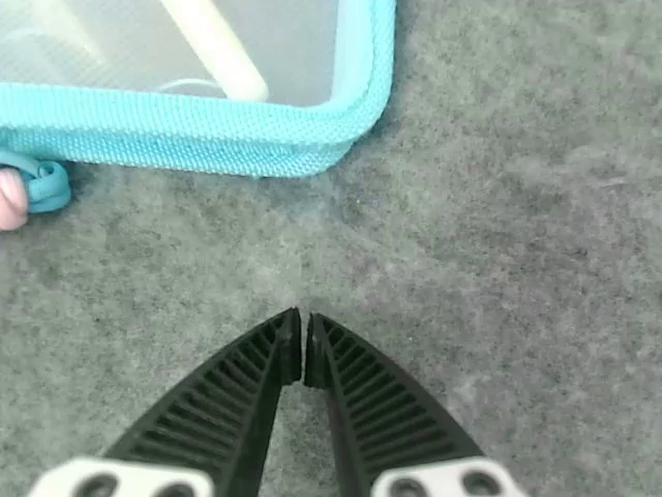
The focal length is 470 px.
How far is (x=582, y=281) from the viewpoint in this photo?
144mm

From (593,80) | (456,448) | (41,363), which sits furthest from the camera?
(593,80)

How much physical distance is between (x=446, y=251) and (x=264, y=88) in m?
0.074

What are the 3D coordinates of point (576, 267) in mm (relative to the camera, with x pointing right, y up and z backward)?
(73, -6, -144)

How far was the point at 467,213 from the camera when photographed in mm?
143

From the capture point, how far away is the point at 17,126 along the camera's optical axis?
0.361 ft

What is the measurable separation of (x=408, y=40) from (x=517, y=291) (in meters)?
0.085

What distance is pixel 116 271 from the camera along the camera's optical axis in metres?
0.134

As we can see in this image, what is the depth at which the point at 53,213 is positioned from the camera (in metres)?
0.135

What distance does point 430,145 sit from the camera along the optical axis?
14.5 cm

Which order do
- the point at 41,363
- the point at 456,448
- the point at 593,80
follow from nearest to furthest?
the point at 456,448 → the point at 41,363 → the point at 593,80

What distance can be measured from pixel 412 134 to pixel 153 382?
0.106m

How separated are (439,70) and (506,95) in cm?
2.3

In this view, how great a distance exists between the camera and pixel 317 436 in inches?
5.25

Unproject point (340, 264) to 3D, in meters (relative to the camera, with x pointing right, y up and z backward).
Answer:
(0.000, -0.005, -0.139)

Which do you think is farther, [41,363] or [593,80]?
[593,80]

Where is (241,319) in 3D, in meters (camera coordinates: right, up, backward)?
(-0.029, -0.020, -0.136)

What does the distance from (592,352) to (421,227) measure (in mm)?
64

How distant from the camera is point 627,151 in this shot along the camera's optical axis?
0.149 m

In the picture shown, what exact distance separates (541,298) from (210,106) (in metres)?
0.109

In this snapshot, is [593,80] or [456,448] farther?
[593,80]

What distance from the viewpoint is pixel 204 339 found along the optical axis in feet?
0.440
